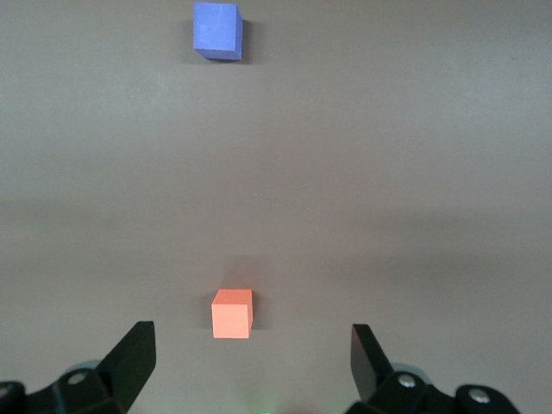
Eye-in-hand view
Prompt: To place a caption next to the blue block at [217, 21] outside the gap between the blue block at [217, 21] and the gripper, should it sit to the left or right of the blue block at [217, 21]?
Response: left

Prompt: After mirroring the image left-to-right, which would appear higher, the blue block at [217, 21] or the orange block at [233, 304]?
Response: the blue block

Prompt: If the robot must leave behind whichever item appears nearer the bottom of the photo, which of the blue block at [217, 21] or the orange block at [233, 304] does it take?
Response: the blue block

